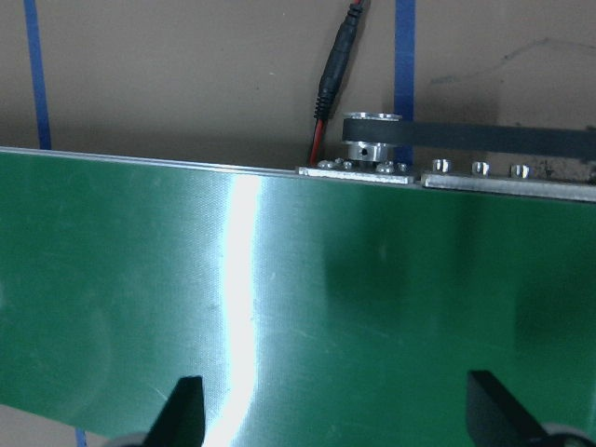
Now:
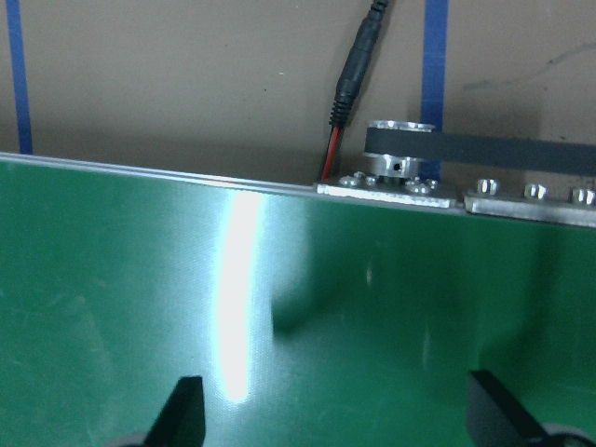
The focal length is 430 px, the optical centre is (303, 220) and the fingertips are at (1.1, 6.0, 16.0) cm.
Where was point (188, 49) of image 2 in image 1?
[188, 53]
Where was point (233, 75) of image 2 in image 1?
[229, 76]
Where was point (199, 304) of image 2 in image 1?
[207, 288]
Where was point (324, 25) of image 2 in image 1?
[308, 30]
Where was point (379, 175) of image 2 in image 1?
[355, 160]
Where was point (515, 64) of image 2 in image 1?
[475, 60]
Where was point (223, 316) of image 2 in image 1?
[229, 297]
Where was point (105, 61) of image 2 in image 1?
[114, 66]
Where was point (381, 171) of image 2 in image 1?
[356, 156]
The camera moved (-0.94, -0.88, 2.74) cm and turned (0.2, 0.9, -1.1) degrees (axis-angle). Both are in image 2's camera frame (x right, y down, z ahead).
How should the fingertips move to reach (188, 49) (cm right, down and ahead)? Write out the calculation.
Match in image 1: (188, 53)
Lens distortion: small
Corrected for the turn = (188, 53) rotated by (-0.2, -0.9, 1.1) degrees = (184, 52)
Parallax in x = 184 - 188 = -4 px, too small to triangulate
Estimated depth ≈ 23.0 cm
Right of the camera = (x - centre x) × depth / focal length = (188 - 303) × 23.0 / 430 = -6.2 cm
Down from the camera = (y - centre y) × depth / focal length = (49 - 220) × 23.0 / 430 = -9.1 cm
Offset = (right, down, depth) - fingertips = (-6.2, -9.1, 23.0) - (1.1, 6.0, 16.0) = (-7.3, -15.1, 7.0) cm
Between the fingers? no
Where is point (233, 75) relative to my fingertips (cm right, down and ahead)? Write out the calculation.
Match in image 1: (229, 76)
Lens distortion: small
Corrected for the turn = (229, 76) rotated by (-0.2, -0.9, 1.1) degrees = (225, 76)
Parallax in x = 225 - 233 = -8 px, too small to triangulate
Estimated depth ≈ 22.6 cm
Right of the camera = (x - centre x) × depth / focal length = (233 - 303) × 22.6 / 430 = -3.7 cm
Down from the camera = (y - centre y) × depth / focal length = (75 - 220) × 22.6 / 430 = -7.6 cm
Offset = (right, down, depth) - fingertips = (-3.7, -7.6, 22.6) - (1.1, 6.0, 16.0) = (-4.8, -13.6, 6.6) cm
Between the fingers? no
